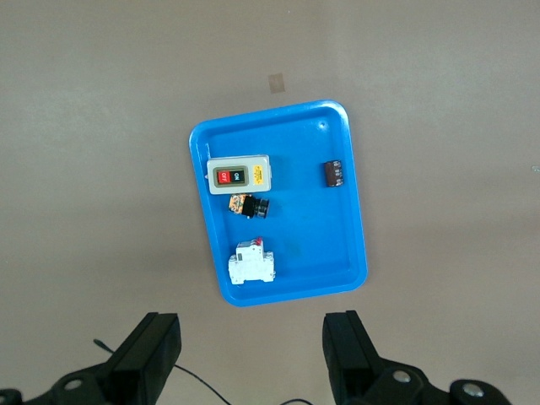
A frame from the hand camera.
- What would you say the width of the blue tray is in metres? Round it. Return JSON.
- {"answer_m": 0.26}
- For this image, determine the depth of the blue tray. (in metres) Round it. Return JSON.
- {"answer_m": 0.59}
